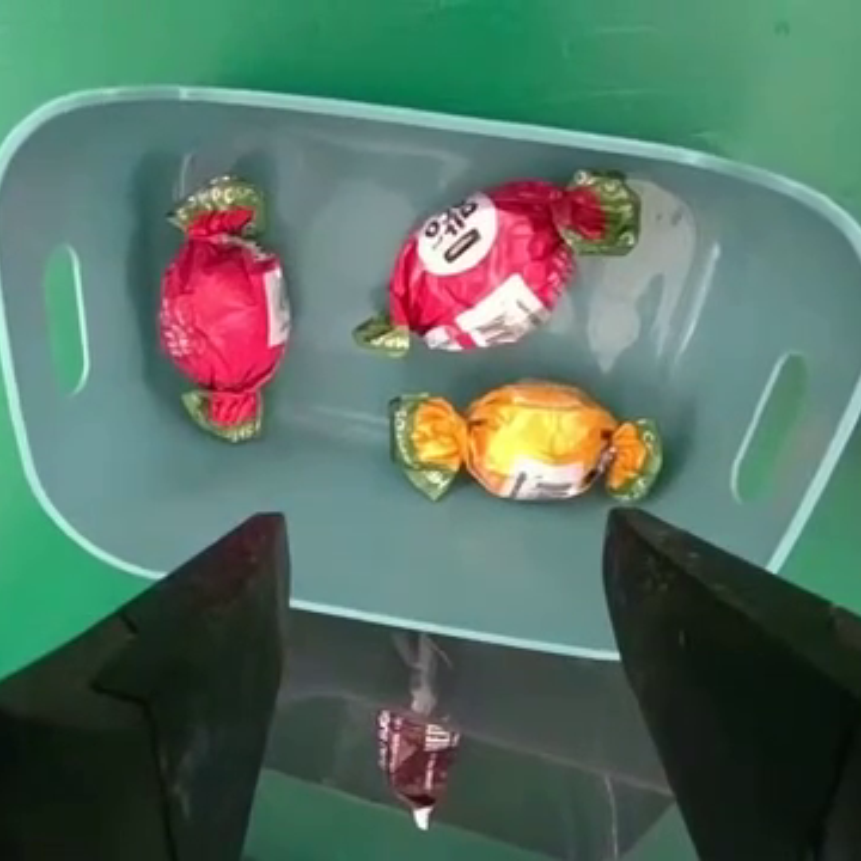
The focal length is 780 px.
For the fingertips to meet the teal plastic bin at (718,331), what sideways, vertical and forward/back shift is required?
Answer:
Right 6.9 cm, up 1.4 cm, forward 7.7 cm
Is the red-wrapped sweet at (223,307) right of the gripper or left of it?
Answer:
Left
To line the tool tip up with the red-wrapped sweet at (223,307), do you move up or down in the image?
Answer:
Up
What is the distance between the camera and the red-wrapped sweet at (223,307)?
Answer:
About 17.8 cm
